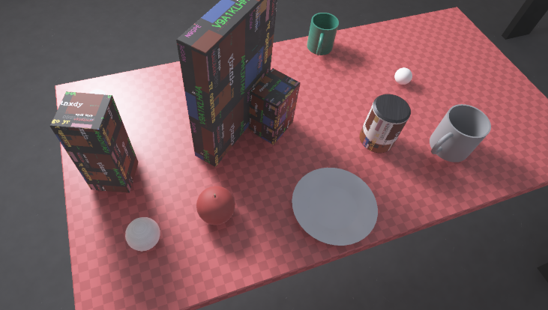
**Find the depth of the box at (273,105).**
Its depth is about 723 mm.

**How big is the depth gap between the surface at (342,286) and the plate at (334,206)?**
by 678 mm

**From this vantage point, how far off is the surface at (381,308)?**
1393 mm from the camera.

**Report the depth value at the surface at (246,111).**
Roughly 784 mm.

**Which of the surface at (57,148) and the can at (384,123) is at the greater distance from the camera?**
The surface at (57,148) sits farther back.

**Is the surface at (218,134) or the surface at (528,19) the nearer one?**
the surface at (218,134)

**Say the depth of the surface at (351,222).**
It's 730 mm away.

**What distance is there between the surface at (57,148) and the surface at (218,134)?**
Around 1253 mm, point to point.

